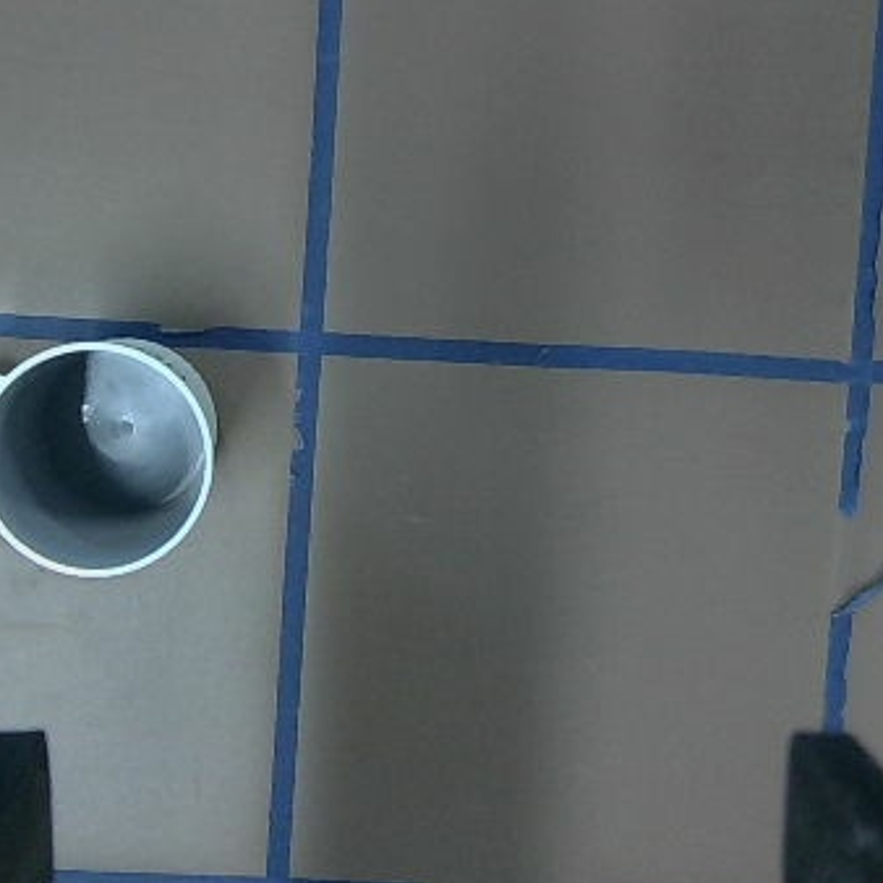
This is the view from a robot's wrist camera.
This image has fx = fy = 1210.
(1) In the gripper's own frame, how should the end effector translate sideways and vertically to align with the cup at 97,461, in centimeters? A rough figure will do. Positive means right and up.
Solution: -11, -4
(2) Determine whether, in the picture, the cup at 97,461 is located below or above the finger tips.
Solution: above
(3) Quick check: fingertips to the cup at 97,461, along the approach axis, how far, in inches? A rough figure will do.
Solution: 14
